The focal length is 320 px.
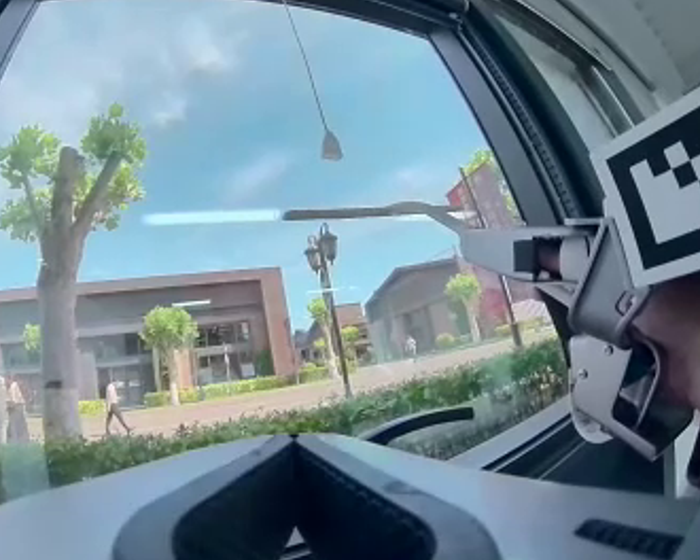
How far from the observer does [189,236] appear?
29.9 centimetres

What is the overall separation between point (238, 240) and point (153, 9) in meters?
0.43

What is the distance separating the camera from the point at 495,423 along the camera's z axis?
1.200 feet

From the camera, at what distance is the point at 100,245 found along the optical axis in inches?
10.12

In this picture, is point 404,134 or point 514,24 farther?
point 514,24

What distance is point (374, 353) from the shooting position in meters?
0.36

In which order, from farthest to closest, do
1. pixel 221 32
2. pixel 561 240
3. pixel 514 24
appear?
pixel 514 24 > pixel 221 32 > pixel 561 240

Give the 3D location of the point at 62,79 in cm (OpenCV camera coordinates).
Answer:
(-35.6, -26.5, 26.8)

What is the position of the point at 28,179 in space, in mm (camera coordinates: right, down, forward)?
(-336, -111, 229)

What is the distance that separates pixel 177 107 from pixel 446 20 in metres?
0.56

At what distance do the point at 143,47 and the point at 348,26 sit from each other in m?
0.38

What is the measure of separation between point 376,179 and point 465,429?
1.079ft

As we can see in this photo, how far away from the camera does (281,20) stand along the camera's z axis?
0.45m

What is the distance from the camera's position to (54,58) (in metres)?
0.27

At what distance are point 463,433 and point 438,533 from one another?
0.32 meters

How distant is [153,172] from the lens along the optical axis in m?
0.30

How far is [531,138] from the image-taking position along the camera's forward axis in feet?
1.60

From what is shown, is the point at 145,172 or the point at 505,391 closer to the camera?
the point at 145,172

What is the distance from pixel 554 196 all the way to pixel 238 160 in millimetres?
468

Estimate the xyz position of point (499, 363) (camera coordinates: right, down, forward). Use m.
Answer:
(0.206, 0.113, 0.424)

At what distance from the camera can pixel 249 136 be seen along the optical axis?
1.185 feet

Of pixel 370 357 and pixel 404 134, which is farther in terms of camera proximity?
pixel 404 134

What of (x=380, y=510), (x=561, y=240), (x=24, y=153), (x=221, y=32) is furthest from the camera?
(x=221, y=32)
